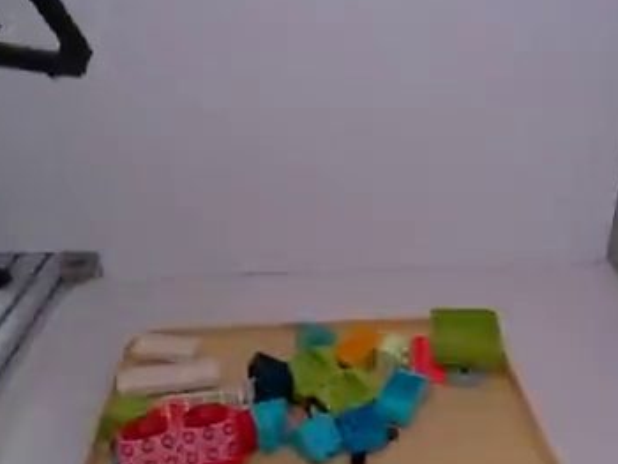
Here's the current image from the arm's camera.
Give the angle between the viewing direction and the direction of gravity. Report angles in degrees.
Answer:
65
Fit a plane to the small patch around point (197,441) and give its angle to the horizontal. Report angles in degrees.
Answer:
40
